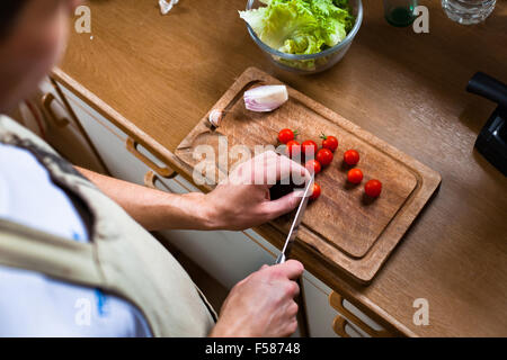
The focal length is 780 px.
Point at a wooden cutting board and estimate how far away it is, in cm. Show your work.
Pixel: (340, 200)
Endpoints: (216, 104), (406, 230)
Apparent size = sqrt((406 - 216)^2 + (230 - 104)^2) = 228 px
True size ≈ 35.6 cm
Depth = focal length * true size / apparent size = 780 * 35.6 / 228 = 121.8 cm
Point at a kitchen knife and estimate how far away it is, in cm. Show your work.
Pixel: (295, 223)
Endpoints: (281, 262), (313, 176)
Apparent size = sqrt((313 - 281)^2 + (262 - 176)^2) = 92 px
True size ≈ 14.1 cm
Depth = focal length * true size / apparent size = 780 * 14.1 / 92 = 119.5 cm
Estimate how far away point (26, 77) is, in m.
0.799
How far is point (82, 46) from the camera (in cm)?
141.8
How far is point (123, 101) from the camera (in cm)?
135.6
